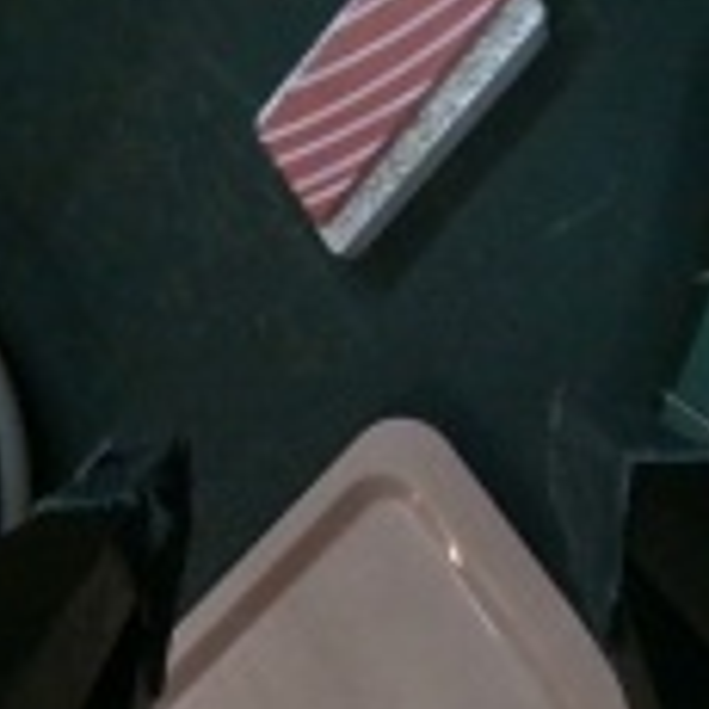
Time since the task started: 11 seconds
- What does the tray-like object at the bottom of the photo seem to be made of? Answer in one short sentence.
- It seems to be made of smooth plastic.
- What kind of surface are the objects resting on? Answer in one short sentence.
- They are resting on a dark, greenish surface.
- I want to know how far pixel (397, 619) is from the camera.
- Looks like 27.5cm.
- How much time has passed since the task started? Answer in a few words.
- 11 seconds
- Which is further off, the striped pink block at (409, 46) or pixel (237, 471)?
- Pixel (237, 471) is further.
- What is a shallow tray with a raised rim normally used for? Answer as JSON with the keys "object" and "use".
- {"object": "tray", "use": "holding or carrying items"}
